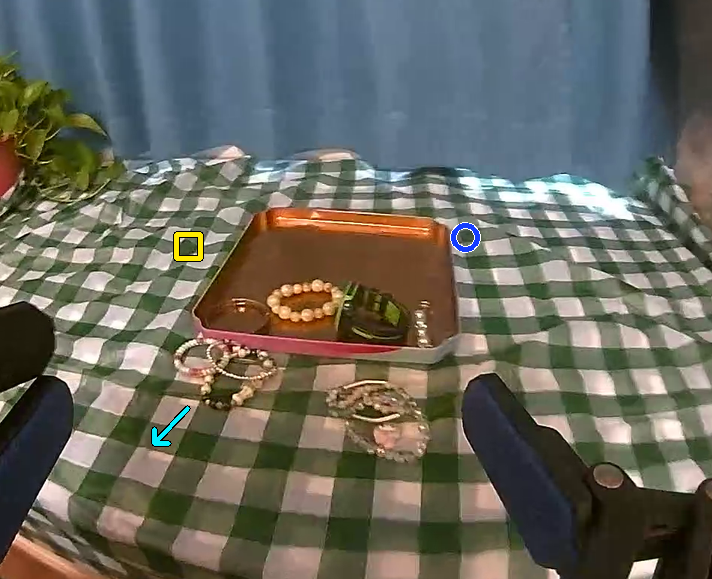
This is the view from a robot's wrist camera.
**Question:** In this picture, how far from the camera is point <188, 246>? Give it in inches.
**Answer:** approx. 21.7 inches

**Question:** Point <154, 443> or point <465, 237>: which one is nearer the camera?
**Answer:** point <154, 443>

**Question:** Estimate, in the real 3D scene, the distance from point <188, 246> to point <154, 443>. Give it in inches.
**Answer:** approx. 11.7 inches

